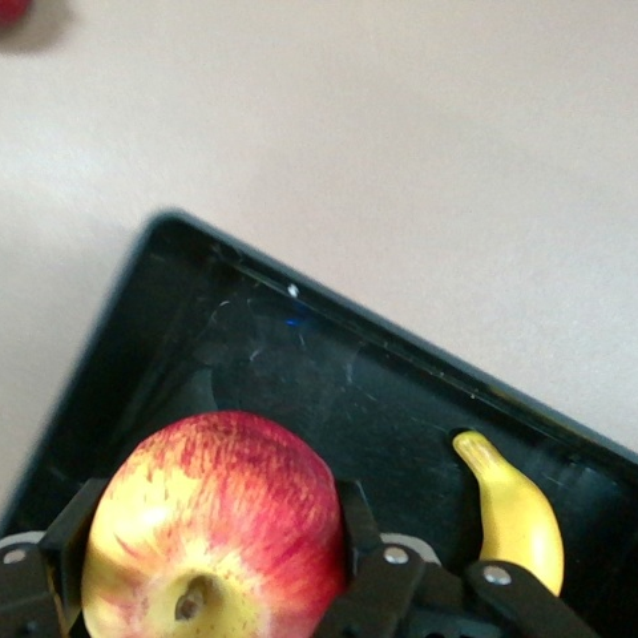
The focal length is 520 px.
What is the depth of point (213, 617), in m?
0.12
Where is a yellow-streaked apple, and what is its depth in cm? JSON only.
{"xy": [215, 541], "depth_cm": 12.0}
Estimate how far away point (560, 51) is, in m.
0.29
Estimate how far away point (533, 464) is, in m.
0.30
